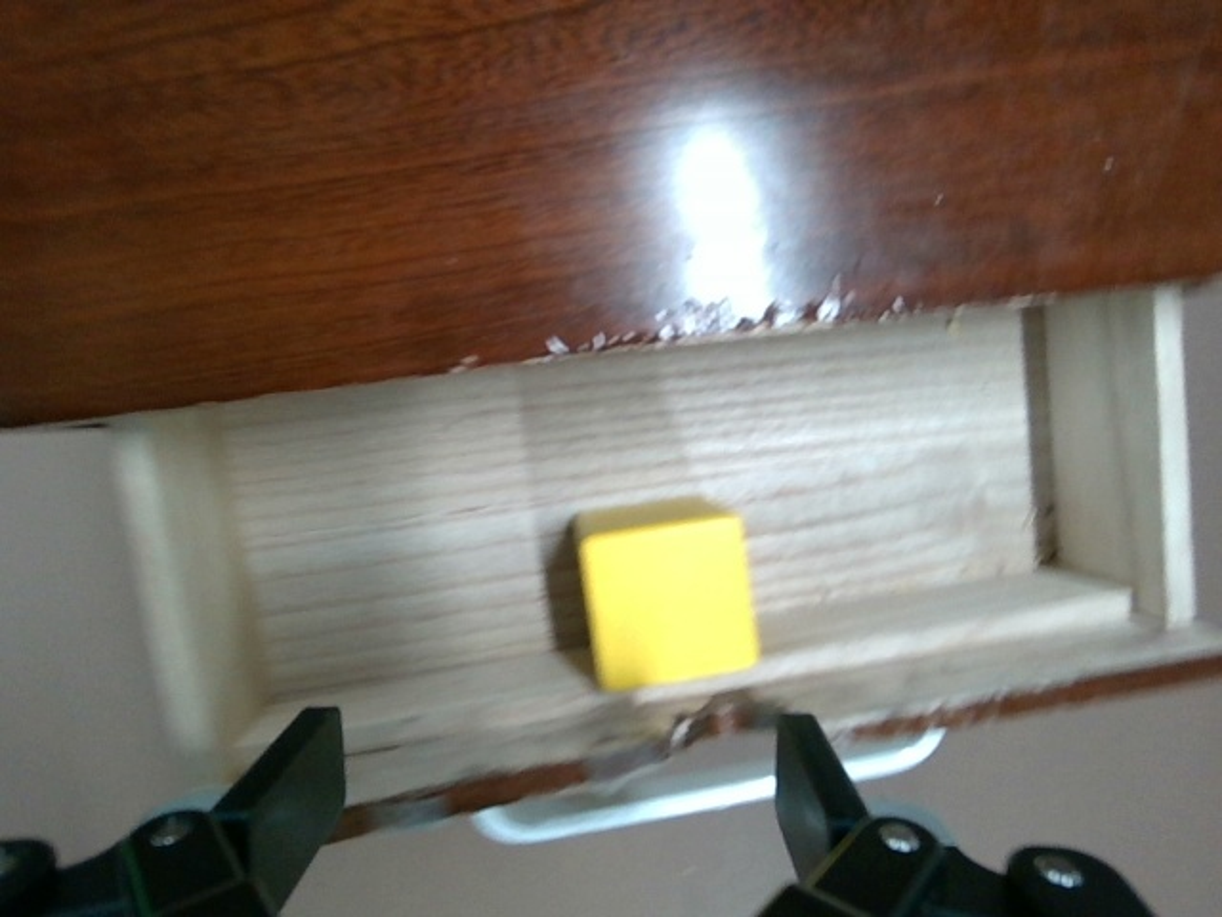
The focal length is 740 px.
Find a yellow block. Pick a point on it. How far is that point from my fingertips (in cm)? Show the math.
Where the fingertips would meet: at (567, 730), depth ≈ 16.4 cm
Yellow block: at (663, 564), depth ≈ 22.5 cm
Ahead = object depth - fingertip depth = 22.5 - 16.4 = 6.1 cm
Right of the fingertips ≈ 2.5 cm
Down from the fingertips ≈ -2.8 cm
Distance = sqrt(ahead^2 + right^2 + down^2) = sqrt(6.1^2 + 2.5^2 + (-2.8)^2) = 7.2 cm
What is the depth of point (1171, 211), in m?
0.194
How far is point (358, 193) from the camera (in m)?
0.173
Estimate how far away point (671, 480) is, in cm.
27.2
